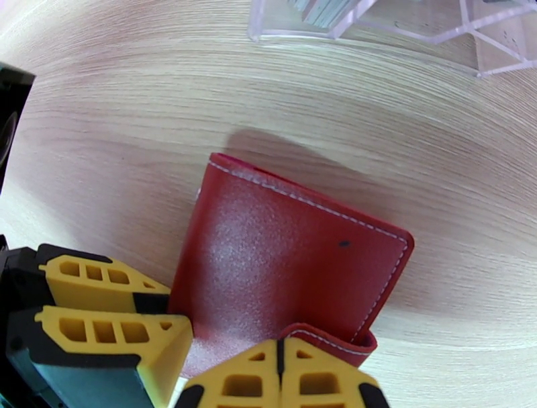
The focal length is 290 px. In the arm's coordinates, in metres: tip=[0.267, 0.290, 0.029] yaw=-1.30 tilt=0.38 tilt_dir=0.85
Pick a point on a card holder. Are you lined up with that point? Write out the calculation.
Card holder: at (288, 262)
Going straight down, the gripper lands at: (296, 317)
Error right in the picture ≈ 0.000 m
Error up in the picture ≈ 0.030 m
Picture right, in the arm's axes = (cos(yaw), sin(yaw)) = (cos(-1.30), sin(-1.30)) = (0.267, -0.964)
Picture up, in the arm's axes = (-sin(yaw), cos(yaw)) = (0.964, 0.267)
Move = error right · picture right + error up · picture up = 0.000 · (0.267, -0.964) + 0.030 · (0.964, 0.267) = (0.029, 0.008) m
Goal = tip + move = (0.267, 0.290) + (0.029, 0.008) = (0.296, 0.298) m
Length of the move = √(0.029² + 0.008²) = 0.030 m
Lined up (within 0.02 m)? 0.030 ≥ 0.02, so no
